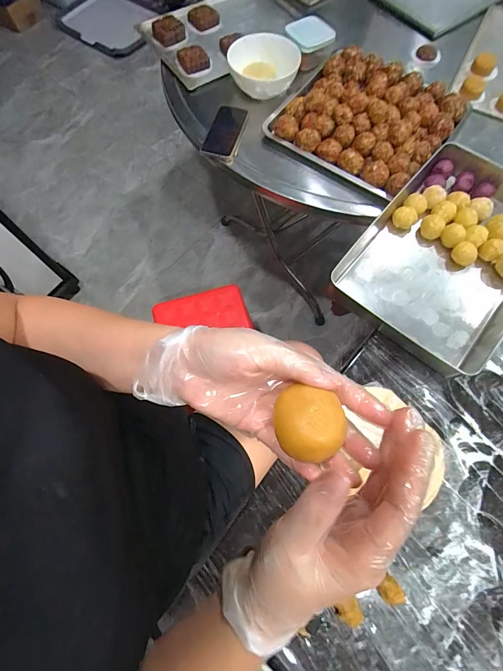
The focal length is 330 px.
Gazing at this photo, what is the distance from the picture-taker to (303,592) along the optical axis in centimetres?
18.3

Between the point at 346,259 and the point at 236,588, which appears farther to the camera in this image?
the point at 346,259

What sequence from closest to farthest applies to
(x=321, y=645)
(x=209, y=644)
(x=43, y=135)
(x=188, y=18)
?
(x=209, y=644) → (x=321, y=645) → (x=188, y=18) → (x=43, y=135)

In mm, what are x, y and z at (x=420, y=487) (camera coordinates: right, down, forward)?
(93, 84, 180)

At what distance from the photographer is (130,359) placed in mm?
263

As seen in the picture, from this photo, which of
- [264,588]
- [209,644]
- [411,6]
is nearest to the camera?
[264,588]

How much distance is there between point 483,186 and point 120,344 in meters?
0.796

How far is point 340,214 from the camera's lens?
29.27 inches

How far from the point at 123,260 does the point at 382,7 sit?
140.6 centimetres

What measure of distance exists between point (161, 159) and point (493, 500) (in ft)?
6.675

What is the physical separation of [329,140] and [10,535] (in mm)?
836

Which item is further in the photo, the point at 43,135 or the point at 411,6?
the point at 43,135

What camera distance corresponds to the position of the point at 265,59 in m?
0.850

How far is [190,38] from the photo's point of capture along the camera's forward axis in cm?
97.0

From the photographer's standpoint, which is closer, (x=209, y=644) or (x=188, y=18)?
(x=209, y=644)

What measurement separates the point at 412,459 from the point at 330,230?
4.443 feet

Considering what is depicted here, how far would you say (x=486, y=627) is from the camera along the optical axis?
17.89 inches

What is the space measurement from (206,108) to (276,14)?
467 millimetres

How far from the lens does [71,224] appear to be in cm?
169.0

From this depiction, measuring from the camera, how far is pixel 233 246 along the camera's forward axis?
1585 mm

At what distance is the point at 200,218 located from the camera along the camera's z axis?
1.677 metres

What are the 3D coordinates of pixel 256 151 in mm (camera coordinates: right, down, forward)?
(11, -466, 824)

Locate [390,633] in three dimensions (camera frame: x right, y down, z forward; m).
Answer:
(0.192, 0.412, 0.451)
